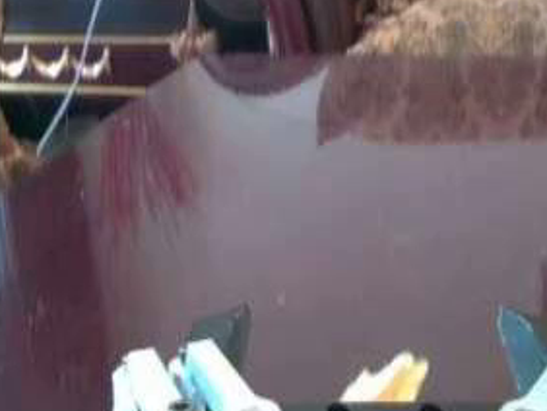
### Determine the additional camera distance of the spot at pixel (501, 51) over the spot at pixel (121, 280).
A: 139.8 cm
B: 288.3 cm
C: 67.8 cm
C

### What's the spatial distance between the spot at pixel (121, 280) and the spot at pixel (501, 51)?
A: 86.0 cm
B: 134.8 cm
A

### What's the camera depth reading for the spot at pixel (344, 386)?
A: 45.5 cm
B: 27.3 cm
B

